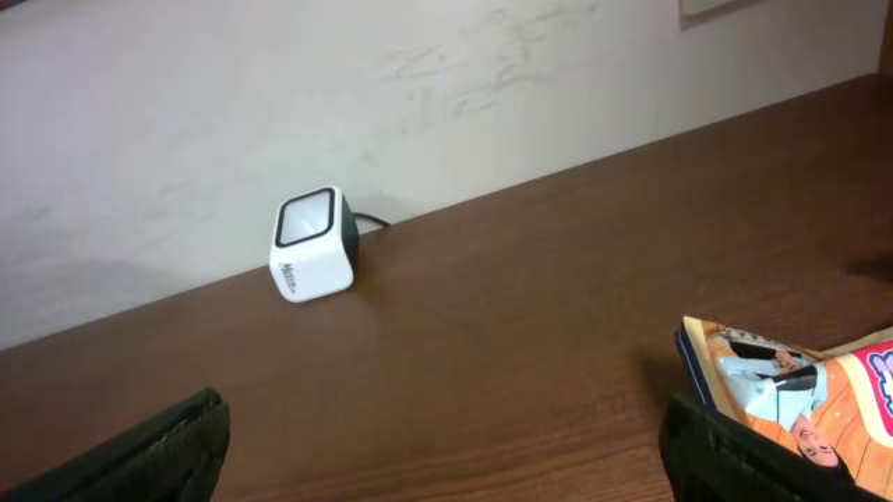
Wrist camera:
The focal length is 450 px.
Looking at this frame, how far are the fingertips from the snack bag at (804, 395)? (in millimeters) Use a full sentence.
Measured at the fingertips, my distance to the snack bag is 192 millimetres.
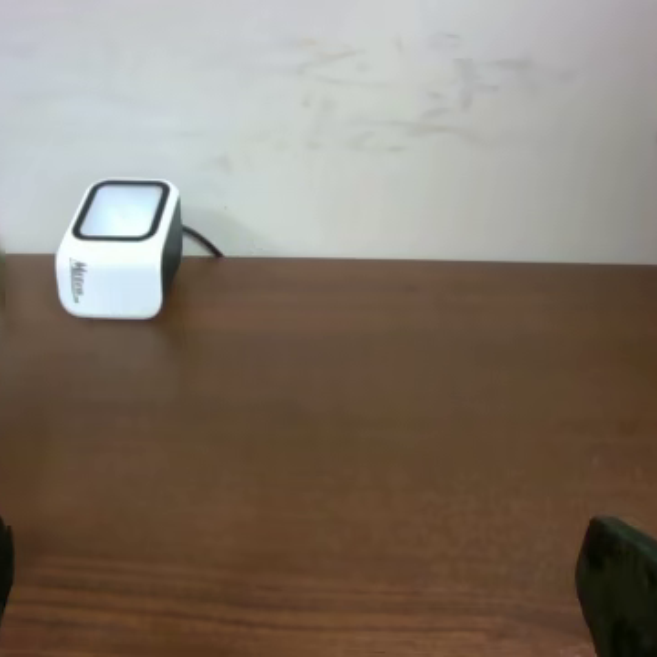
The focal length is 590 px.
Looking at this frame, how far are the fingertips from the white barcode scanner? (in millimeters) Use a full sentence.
Measured at the fingertips, my distance to the white barcode scanner is 430 millimetres.
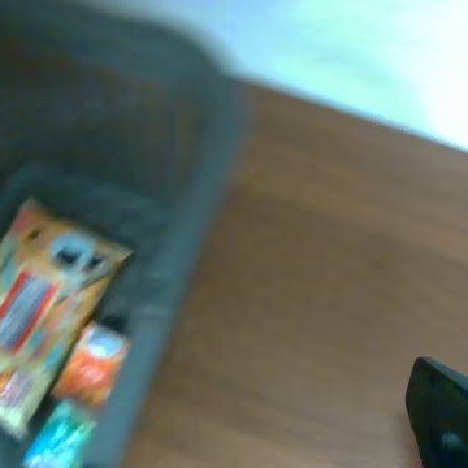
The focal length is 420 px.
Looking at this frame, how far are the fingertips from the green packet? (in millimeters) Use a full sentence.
Measured at the fingertips, my distance to the green packet is 375 millimetres.
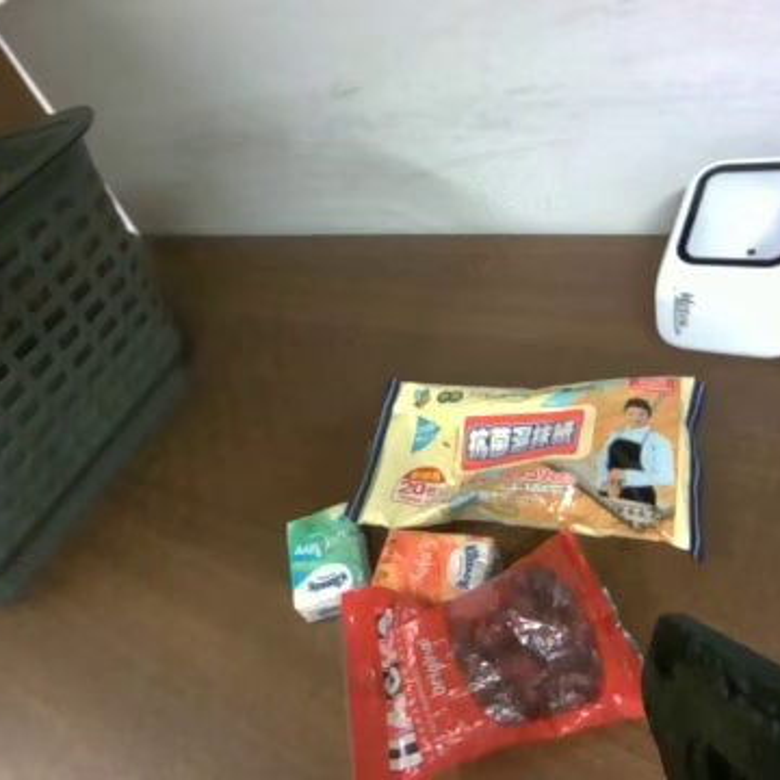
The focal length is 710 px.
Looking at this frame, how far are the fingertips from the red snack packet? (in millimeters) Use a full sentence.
Measured at the fingertips, my distance to the red snack packet is 318 millimetres.
